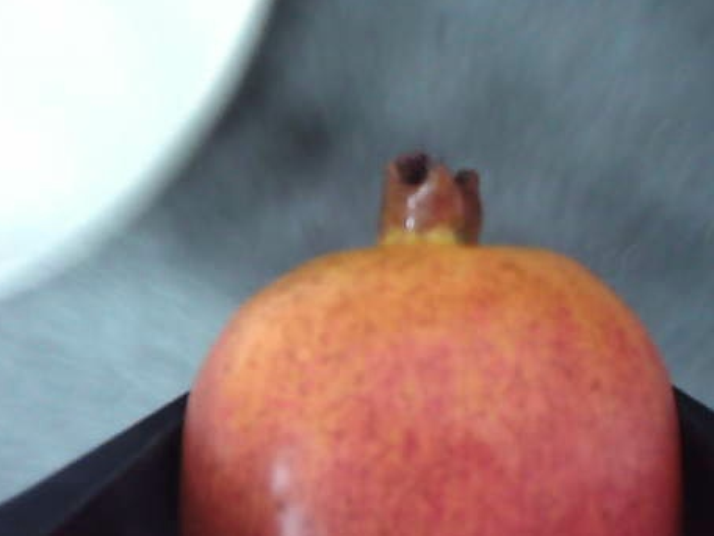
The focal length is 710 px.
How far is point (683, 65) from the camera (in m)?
0.16
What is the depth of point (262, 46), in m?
0.16
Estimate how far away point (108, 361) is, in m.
0.17
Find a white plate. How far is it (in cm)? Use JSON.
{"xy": [57, 57], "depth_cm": 16.0}
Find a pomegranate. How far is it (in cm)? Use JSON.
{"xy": [431, 417], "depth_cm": 8.0}
